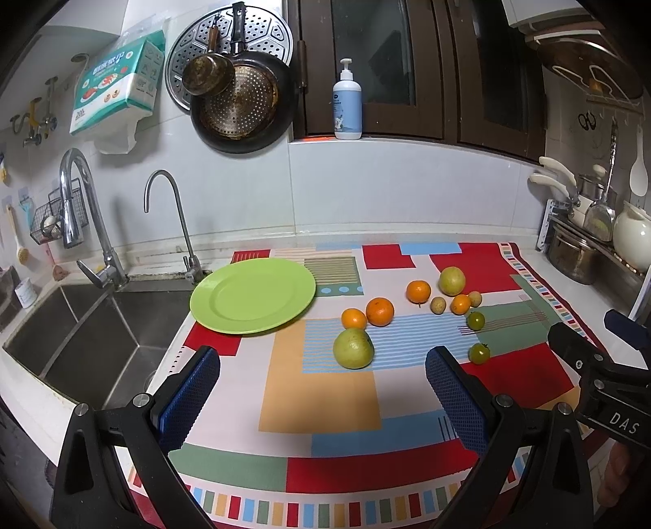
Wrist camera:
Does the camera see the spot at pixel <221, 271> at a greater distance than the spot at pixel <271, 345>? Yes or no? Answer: yes
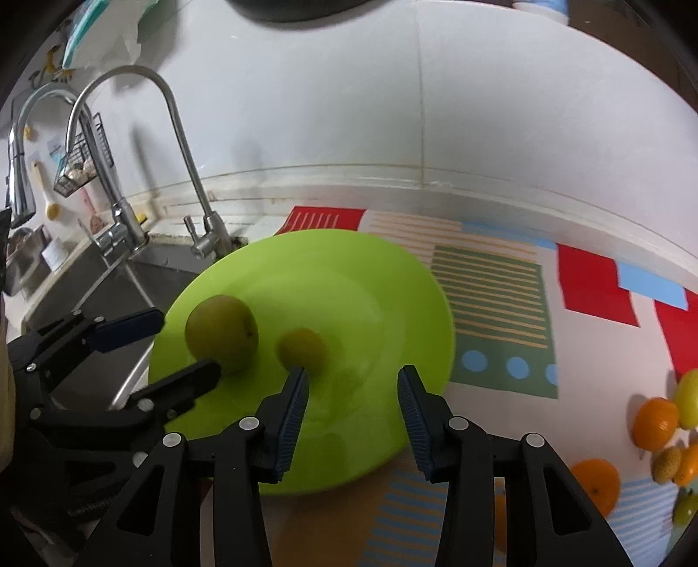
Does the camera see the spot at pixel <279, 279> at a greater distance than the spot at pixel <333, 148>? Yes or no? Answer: no
